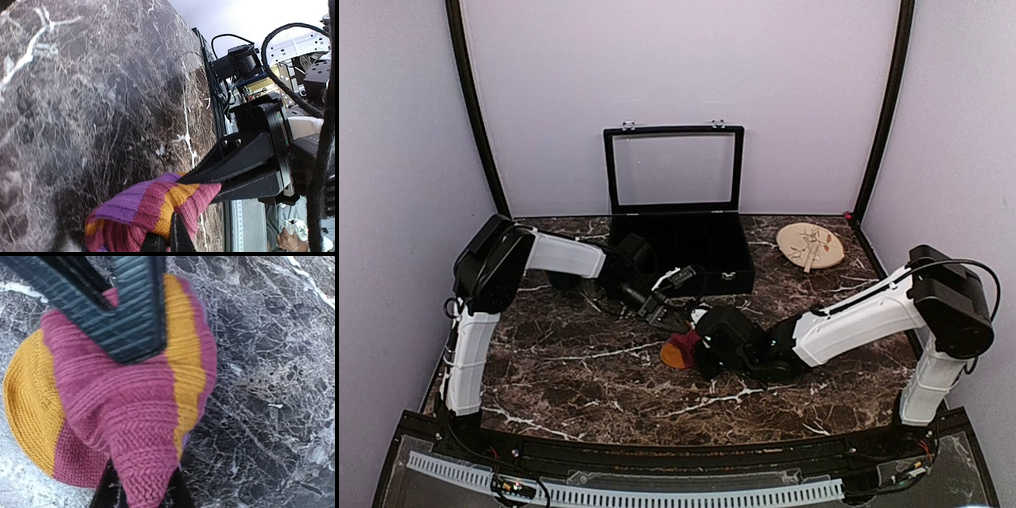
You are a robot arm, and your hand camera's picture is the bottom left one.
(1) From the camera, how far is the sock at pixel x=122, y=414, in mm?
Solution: 77 millimetres
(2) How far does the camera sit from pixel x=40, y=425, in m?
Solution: 0.11 metres
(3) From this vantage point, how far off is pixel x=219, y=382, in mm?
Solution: 154 millimetres
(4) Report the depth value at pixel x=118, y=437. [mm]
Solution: 75 millimetres
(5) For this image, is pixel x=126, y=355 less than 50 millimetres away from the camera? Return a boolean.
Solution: false
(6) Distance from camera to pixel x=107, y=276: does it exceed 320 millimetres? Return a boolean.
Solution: false
